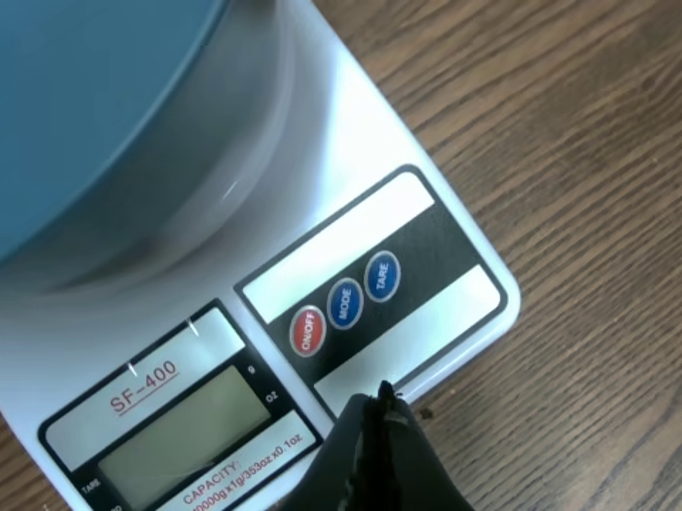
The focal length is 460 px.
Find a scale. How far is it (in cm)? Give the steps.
Location: (172, 382)
Endpoints: (25, 446), (420, 146)
Size in pixels = √((420 - 25)² + (446 - 146)²) = 496 px
True size ≈ 15.2 cm
Depth = focal length × true size / size in pixels = 460 × 15.2 / 496 = 14.1 cm
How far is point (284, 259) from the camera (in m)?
0.143
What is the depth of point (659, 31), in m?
0.173
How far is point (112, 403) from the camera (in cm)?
13.9
